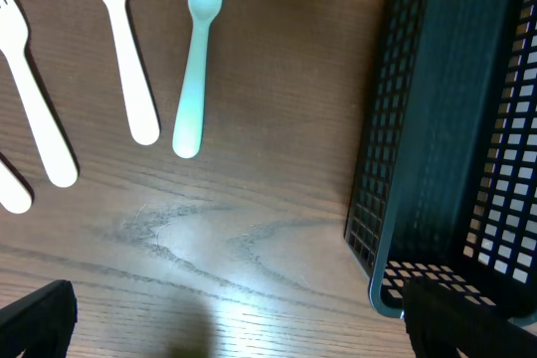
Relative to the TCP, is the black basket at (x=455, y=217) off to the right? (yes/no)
Yes.
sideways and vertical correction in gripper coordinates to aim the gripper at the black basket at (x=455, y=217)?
18.8 centimeters to the right and 8.7 centimeters down.
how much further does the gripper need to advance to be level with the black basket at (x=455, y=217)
Roughly 17.7 centimeters.
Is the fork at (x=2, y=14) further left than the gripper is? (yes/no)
Yes.
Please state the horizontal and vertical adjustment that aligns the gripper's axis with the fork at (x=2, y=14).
18.1 centimeters to the left and 7.8 centimeters up.
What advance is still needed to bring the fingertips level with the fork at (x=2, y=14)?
Roughly 19.3 centimeters.
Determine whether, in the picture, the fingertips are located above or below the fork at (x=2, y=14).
Below.
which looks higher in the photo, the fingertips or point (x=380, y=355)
The fingertips.
